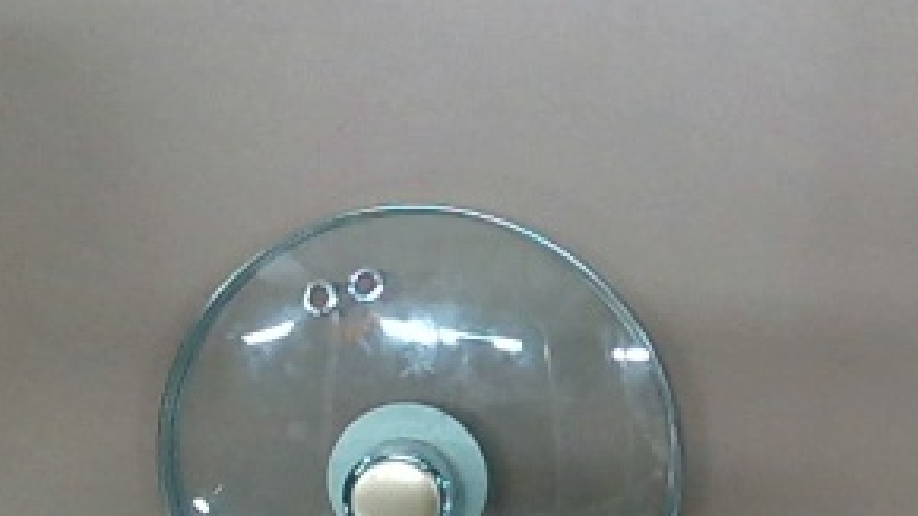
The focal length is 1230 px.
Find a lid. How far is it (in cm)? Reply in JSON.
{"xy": [422, 432], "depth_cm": 52.7}
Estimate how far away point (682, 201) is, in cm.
54.8
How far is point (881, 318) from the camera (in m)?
0.552
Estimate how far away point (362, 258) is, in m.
0.554
